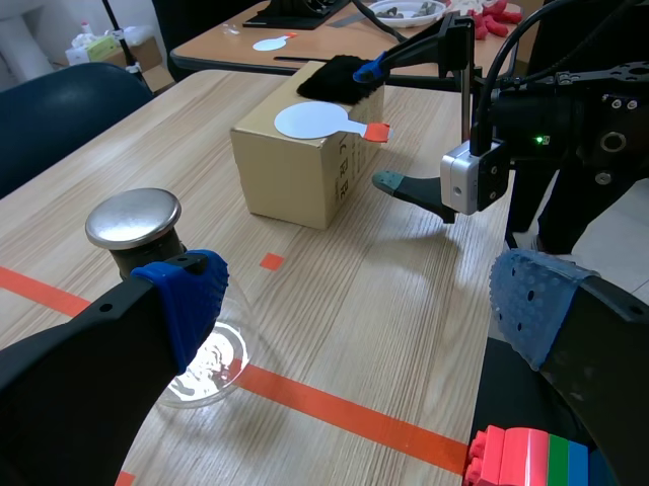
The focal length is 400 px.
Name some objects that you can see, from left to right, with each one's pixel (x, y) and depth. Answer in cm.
- dark blue chair: [44, 119], 58.4 cm
- cardboard box: [147, 54], 207.1 cm
- clear glass jar: [211, 376], 30.5 cm
- cardboard box: [305, 182], 37.7 cm
- black brush: [335, 82], 39.9 cm
- colorful toy block: [512, 457], 21.3 cm

